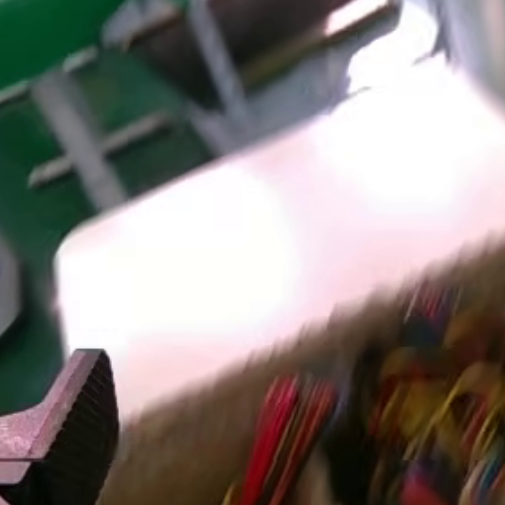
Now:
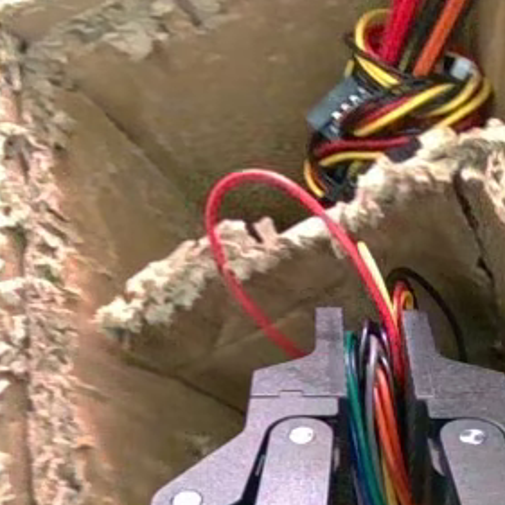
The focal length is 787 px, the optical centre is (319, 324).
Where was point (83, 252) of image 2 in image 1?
out of view
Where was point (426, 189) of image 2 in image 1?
out of view
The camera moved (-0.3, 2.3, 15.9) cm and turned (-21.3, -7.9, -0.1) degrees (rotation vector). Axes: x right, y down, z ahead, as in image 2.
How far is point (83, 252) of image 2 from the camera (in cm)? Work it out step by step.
Same point in image 1: out of view, so can't triangulate
Estimated depth ≈ 20.0 cm
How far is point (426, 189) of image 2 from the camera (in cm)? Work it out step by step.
Same point in image 1: out of view, so can't triangulate
Estimated depth ≈ 16.2 cm
